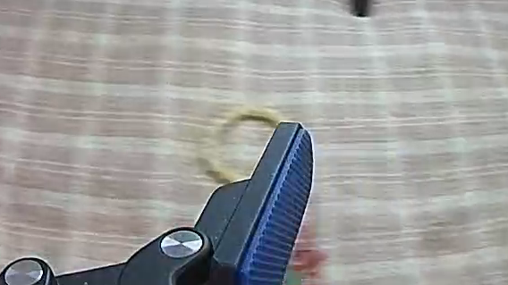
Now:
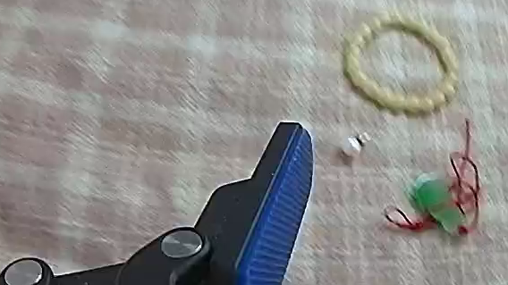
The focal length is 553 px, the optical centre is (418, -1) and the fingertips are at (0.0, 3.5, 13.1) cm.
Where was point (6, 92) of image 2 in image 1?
out of view
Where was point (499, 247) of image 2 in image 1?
out of view
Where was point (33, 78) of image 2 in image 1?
out of view
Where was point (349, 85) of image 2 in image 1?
[206, 170]
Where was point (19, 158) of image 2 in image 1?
out of view
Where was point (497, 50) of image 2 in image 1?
[347, 129]
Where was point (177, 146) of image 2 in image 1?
[68, 225]
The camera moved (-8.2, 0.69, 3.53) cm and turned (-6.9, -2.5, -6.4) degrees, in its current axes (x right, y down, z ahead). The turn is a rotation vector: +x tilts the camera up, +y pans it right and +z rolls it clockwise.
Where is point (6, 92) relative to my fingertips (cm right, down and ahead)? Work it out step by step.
Same point in image 1: out of view, so can't triangulate
Estimated depth: about 19.3 cm
Right of the camera: about -18.3 cm
Down from the camera: about 4.2 cm
Offset = (right, down, depth) - fingertips = (-18.3, 4.2, 19.3) - (0.0, 3.5, 13.1) = (-18.3, 0.7, 6.2) cm
Between the fingers? no
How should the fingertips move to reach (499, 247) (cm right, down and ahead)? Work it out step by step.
Same point in image 1: out of view, so can't triangulate
Estimated depth: about 23.7 cm
Right of the camera: about 3.8 cm
Down from the camera: about 11.6 cm
Offset = (right, down, depth) - fingertips = (3.8, 11.6, 23.7) - (0.0, 3.5, 13.1) = (3.8, 8.1, 10.6) cm
Between the fingers? no
